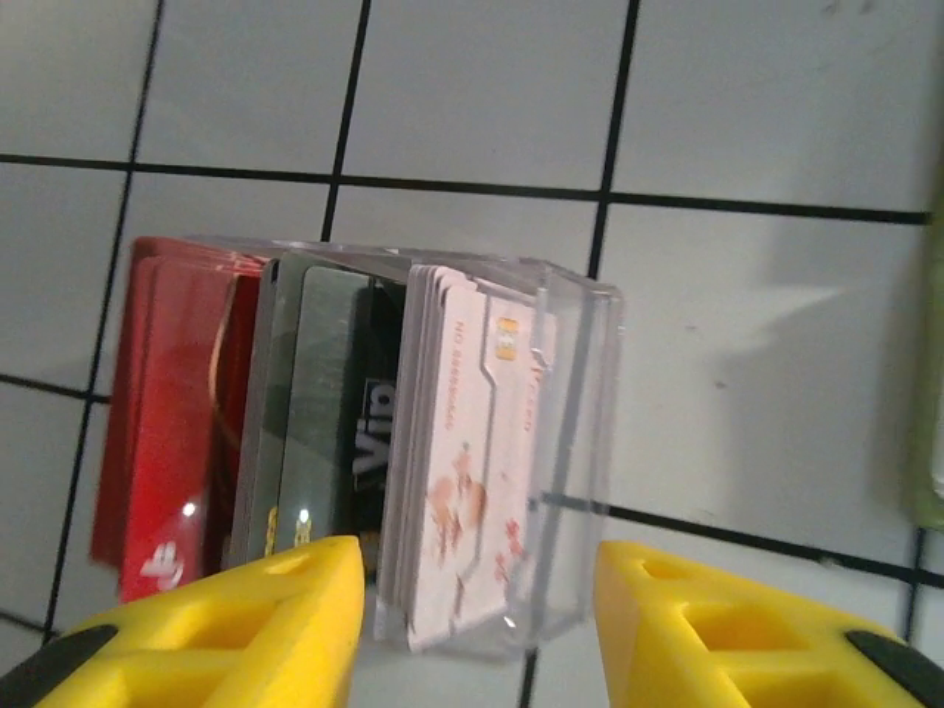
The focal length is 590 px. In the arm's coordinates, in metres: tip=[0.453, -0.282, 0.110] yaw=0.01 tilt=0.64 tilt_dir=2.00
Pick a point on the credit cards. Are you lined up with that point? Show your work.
Credit cards: pixel (443, 443)
Going straight down, the gripper lands at: (562, 497)
Gap right in the image ≈ -0.022 m
Gap up in the image ≈ 0.019 m
Image right, in the arm's axes = (cos(yaw), sin(yaw)) = (cos(0.01), sin(0.01)) = (1.000, 0.010)
Image up, in the arm's axes = (-sin(yaw), cos(yaw)) = (-0.010, 1.000)
Move = gap right × image right + gap up × image up = -0.022 × (1.000, 0.010) + 0.019 × (-0.010, 1.000) = (-0.022, 0.019) m
New position = tip + move = (0.453, -0.282) + (-0.022, 0.019) = (0.431, -0.263) m
Length of the move = √((-0.022)² + 0.019²) = 0.029 m
Lined up (within 0.02 m)? 0.029 ≥ 0.02, so no
